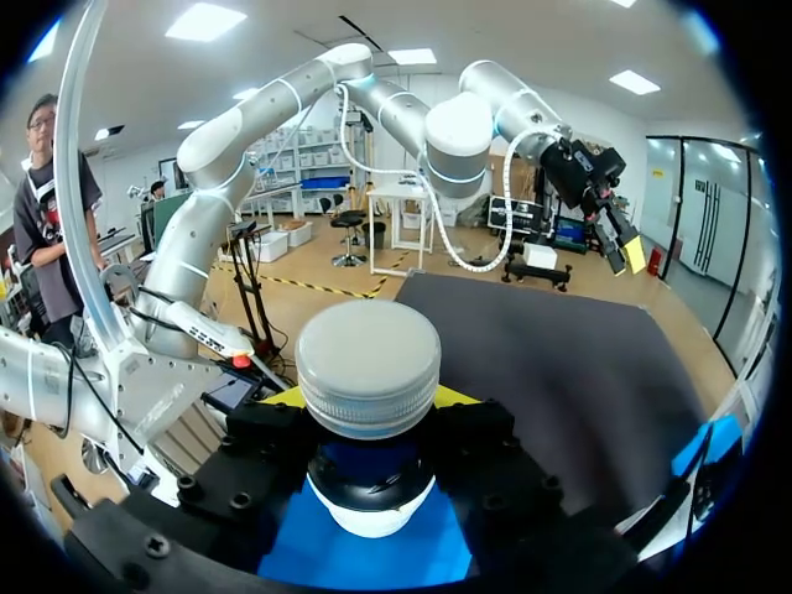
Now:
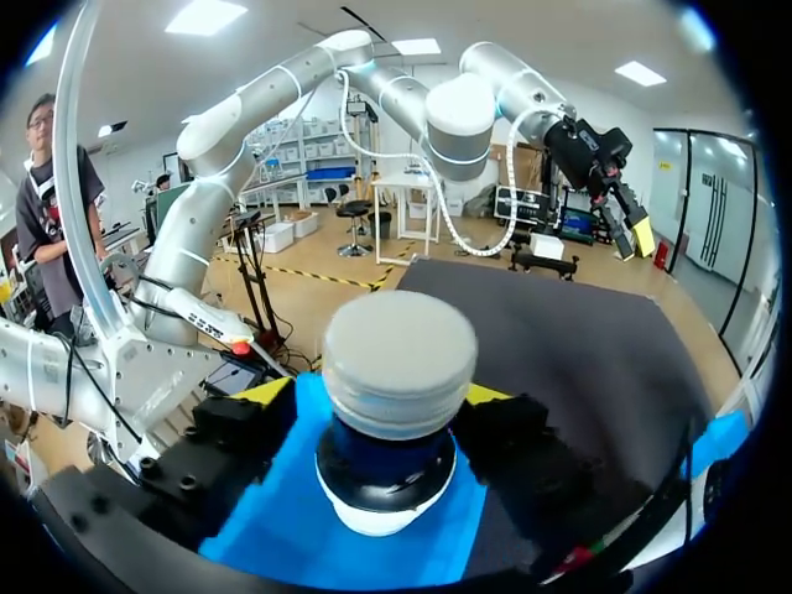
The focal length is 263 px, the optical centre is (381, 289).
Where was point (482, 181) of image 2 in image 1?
[476, 195]
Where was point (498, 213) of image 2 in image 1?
[491, 223]
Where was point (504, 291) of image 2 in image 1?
[498, 305]
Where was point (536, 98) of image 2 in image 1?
[533, 119]
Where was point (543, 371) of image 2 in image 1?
[537, 383]
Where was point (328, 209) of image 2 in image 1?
[322, 219]
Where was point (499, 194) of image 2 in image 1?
[492, 204]
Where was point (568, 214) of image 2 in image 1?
[561, 223]
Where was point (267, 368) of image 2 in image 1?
[263, 378]
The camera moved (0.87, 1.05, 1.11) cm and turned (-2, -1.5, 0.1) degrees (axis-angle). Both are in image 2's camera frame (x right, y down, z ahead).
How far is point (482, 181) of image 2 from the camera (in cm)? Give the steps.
Match in image 1: (476, 195)
Lens distortion: too large to triangulate
Estimated depth ≈ 361.0 cm
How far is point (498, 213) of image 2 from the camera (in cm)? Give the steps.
Match in image 1: (491, 223)
Lens distortion: too large to triangulate
Estimated depth ≈ 333.0 cm
